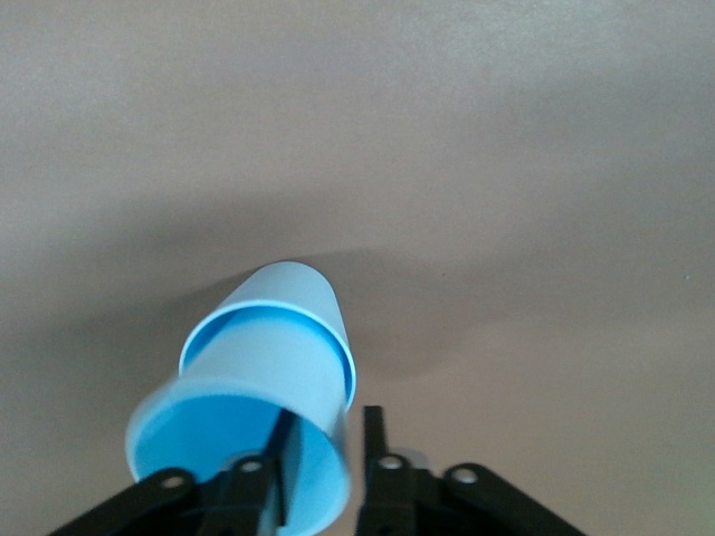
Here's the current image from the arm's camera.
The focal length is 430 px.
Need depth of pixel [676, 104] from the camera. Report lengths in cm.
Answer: 23.4 cm.
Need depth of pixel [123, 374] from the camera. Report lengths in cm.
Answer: 27.3 cm.
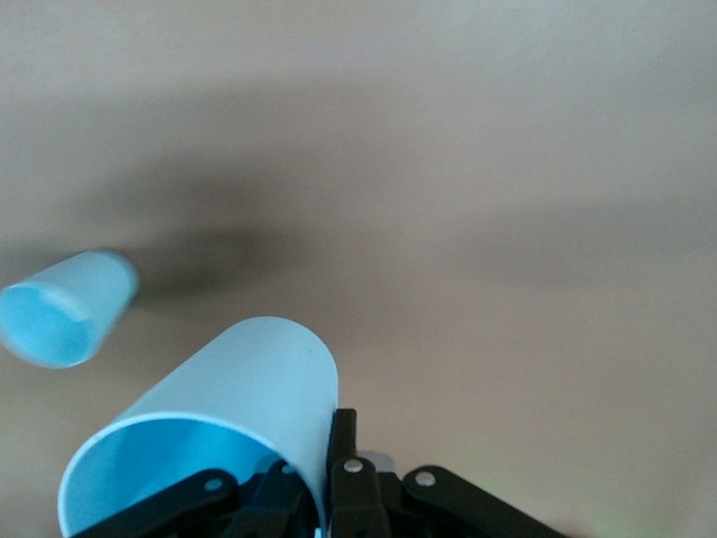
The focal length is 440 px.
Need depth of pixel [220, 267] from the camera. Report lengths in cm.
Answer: 39.6 cm.
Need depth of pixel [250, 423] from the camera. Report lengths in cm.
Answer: 11.0 cm.
